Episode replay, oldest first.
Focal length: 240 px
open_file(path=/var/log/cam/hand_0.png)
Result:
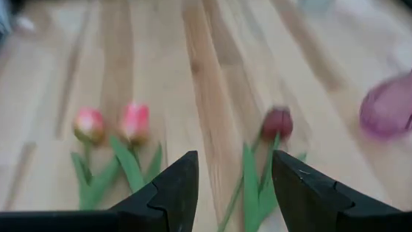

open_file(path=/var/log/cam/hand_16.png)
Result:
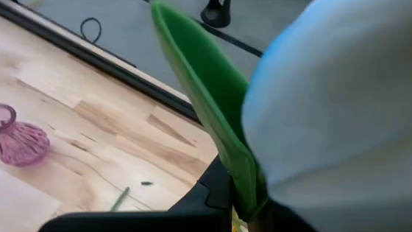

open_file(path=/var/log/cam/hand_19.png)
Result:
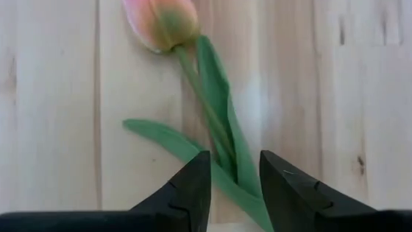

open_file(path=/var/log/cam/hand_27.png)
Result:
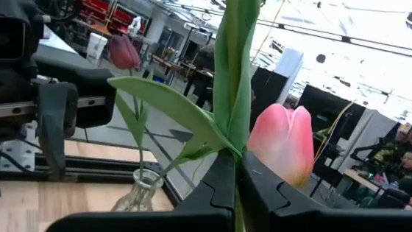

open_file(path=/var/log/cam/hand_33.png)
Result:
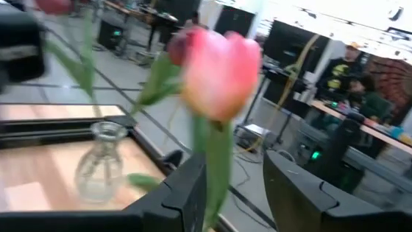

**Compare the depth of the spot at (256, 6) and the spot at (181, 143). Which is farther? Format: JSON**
{"estimate": "spot at (256, 6)"}

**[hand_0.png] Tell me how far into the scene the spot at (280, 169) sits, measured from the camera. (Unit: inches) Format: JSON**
{"estimate_in": 3.6}

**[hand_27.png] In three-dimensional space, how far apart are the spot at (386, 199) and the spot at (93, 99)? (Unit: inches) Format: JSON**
{"estimate_in": 70.7}

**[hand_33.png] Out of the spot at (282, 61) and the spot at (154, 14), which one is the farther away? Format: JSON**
{"estimate": "spot at (154, 14)"}

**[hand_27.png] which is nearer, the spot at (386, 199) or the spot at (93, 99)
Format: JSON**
{"estimate": "spot at (93, 99)"}

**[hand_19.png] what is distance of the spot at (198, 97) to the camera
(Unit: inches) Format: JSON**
{"estimate_in": 5.2}

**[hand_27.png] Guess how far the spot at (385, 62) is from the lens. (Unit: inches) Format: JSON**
{"estimate_in": 154.2}

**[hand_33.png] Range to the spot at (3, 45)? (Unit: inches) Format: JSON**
{"estimate_in": 8.6}

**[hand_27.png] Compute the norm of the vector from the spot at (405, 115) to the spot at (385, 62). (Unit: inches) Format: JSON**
{"estimate_in": 37.9}

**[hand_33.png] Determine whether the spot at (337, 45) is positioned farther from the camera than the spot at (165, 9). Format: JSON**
{"estimate": false}

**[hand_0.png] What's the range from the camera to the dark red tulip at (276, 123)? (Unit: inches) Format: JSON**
{"estimate_in": 10.8}

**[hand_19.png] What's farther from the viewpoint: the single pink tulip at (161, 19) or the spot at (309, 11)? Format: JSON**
{"estimate": "spot at (309, 11)"}

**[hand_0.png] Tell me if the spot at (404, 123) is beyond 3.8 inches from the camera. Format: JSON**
{"estimate": true}

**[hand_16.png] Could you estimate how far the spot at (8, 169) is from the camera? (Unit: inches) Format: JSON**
{"estimate_in": 13.9}

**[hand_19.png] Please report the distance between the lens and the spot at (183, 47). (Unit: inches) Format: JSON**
{"estimate_in": 5.2}

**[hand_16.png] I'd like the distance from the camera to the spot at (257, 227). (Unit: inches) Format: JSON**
{"estimate_in": 2.8}

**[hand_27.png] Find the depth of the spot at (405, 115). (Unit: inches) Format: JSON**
{"estimate_in": 140.8}

